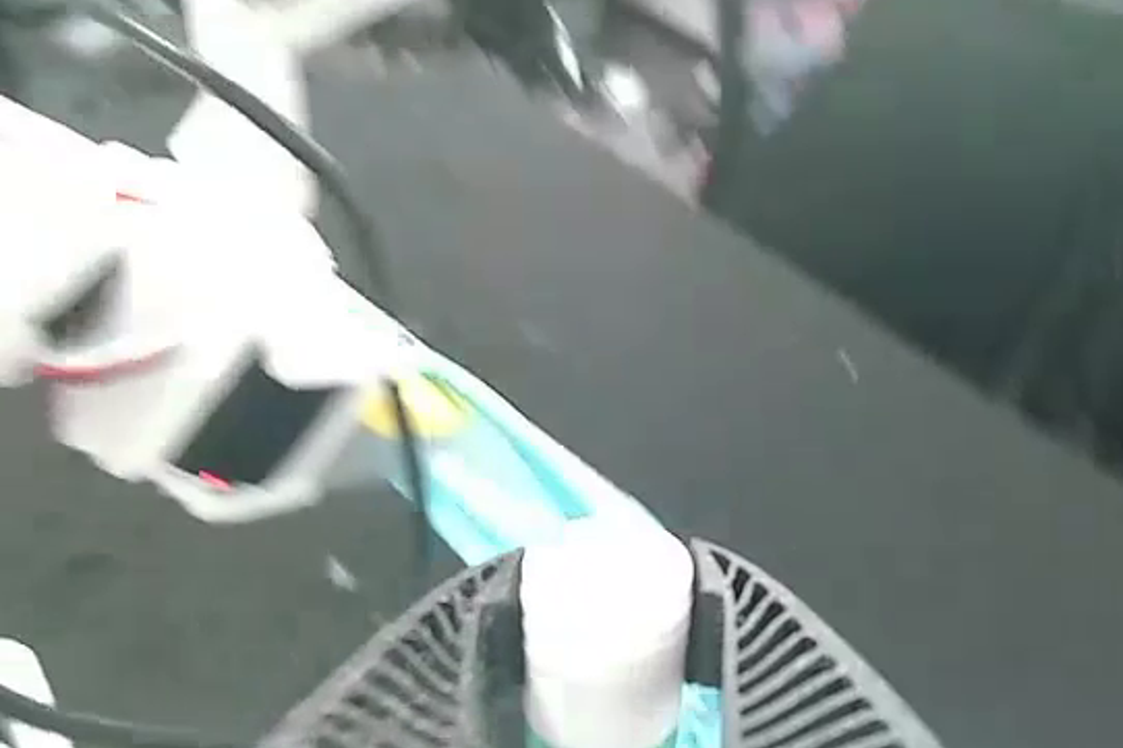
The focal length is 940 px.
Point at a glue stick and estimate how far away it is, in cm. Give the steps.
Position in the image: (606, 593)
Edges: (527, 713), (678, 713)
Size in the image = 678 - 527 = 151 px
Physical size: about 1.9 cm
Depth = focal length * physical size / size in the image = 940 * 1.9 / 151 = 11.8 cm
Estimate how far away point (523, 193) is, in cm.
61.5
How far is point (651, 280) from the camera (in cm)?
56.4
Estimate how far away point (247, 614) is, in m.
0.368
